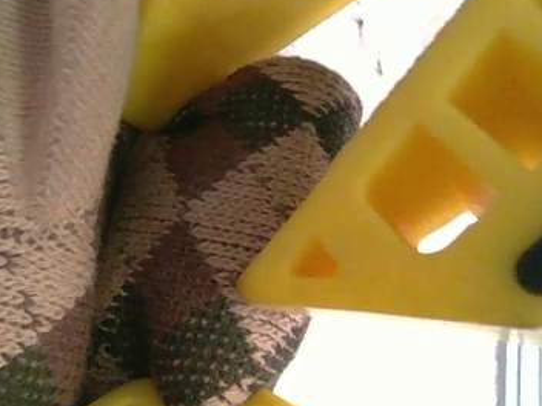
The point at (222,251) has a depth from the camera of 3.2 in.
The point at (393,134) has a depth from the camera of 2.5 in.
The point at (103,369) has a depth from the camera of 3.3 in.
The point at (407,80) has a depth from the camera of 2.5 in.
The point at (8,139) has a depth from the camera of 2.8 in.
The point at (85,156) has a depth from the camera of 3.0 in.
